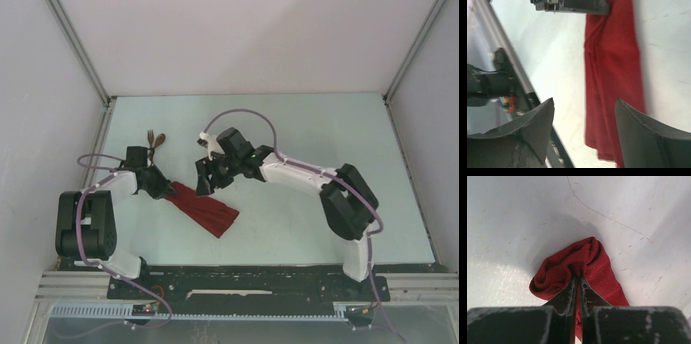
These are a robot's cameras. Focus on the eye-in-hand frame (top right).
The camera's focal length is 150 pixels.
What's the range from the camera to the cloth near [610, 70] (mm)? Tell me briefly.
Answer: Approximately 231 millimetres.
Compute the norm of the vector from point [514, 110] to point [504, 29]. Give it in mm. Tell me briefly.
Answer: Looks like 215 millimetres.
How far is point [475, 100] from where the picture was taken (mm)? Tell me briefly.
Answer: Roughly 319 millimetres from the viewpoint.
